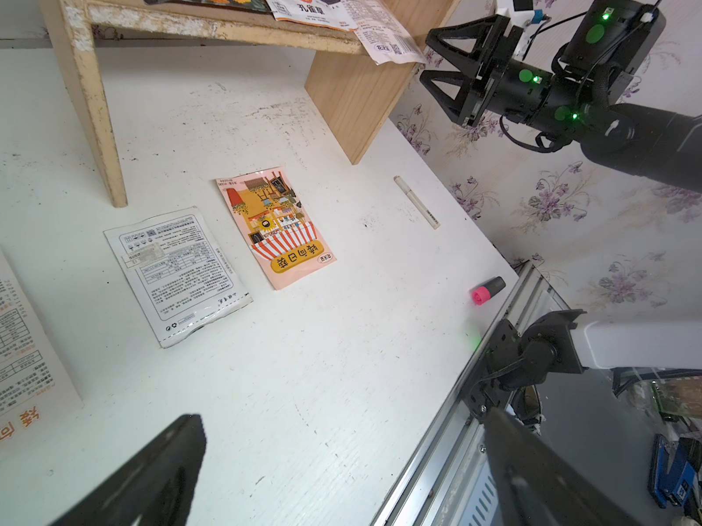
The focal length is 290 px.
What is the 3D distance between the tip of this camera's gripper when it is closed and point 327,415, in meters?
0.289

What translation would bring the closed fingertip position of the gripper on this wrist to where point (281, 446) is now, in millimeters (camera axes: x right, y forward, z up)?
(-74, 225, -137)

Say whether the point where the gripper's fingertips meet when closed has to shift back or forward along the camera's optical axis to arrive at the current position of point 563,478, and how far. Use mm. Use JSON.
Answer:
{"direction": "back", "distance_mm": 28}

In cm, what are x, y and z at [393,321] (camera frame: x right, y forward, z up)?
(6.5, 46.0, -8.5)

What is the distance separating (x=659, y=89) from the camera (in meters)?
0.501

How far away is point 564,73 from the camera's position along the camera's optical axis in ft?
1.111

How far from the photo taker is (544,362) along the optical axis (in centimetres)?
39.8

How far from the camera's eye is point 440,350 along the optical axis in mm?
480

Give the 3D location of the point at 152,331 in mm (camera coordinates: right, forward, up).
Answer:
(-211, 311, -68)

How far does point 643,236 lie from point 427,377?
523 millimetres

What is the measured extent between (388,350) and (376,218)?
225 millimetres

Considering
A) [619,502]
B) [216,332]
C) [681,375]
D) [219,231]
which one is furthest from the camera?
[681,375]

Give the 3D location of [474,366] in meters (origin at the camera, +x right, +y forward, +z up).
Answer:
(0.205, 0.497, -0.161)

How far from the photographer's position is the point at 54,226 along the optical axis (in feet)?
1.013

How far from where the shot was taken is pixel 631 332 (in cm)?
33.5

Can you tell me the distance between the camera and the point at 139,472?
2.63 inches

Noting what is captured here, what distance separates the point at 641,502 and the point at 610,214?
0.490 metres

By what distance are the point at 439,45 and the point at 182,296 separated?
0.419 m

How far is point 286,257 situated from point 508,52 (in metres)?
0.352

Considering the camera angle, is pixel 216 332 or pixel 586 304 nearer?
pixel 216 332

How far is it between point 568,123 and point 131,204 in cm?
52.8

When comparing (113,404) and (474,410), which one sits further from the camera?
(474,410)

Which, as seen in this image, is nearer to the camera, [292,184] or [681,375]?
[292,184]

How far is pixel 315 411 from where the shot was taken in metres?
0.352

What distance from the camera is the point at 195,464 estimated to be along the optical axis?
0.293 ft

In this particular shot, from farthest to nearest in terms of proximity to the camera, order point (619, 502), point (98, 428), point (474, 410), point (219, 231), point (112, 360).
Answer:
point (619, 502) > point (474, 410) > point (219, 231) > point (112, 360) > point (98, 428)

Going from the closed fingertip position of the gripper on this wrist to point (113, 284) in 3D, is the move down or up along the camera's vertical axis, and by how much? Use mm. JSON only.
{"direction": "up", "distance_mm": 28}
